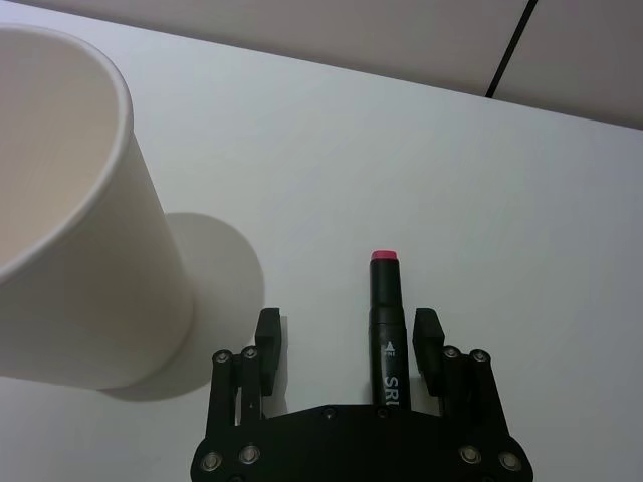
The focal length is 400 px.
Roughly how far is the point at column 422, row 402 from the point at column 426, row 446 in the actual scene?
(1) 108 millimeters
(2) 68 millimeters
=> 2
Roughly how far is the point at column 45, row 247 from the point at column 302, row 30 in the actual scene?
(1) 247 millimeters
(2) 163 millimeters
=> 1
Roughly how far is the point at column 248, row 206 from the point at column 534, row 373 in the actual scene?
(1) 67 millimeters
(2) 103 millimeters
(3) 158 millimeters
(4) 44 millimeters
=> 3
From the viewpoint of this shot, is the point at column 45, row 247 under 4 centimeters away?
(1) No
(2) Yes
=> 1
